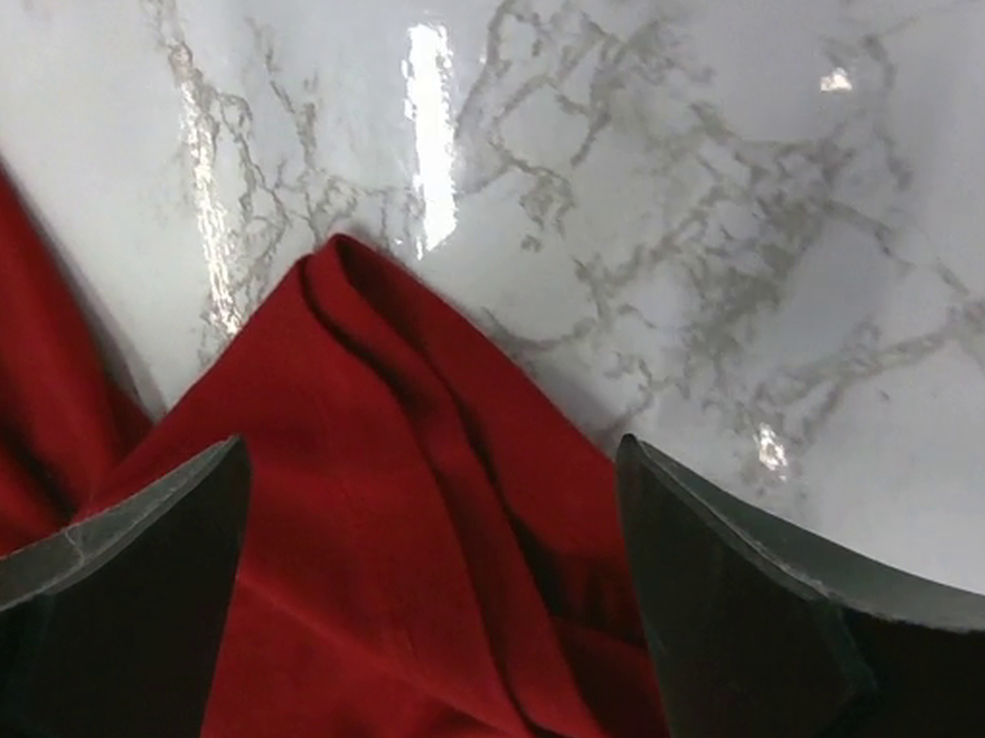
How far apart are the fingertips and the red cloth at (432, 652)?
4.7 centimetres

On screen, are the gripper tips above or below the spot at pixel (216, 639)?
above

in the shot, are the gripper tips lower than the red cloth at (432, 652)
no

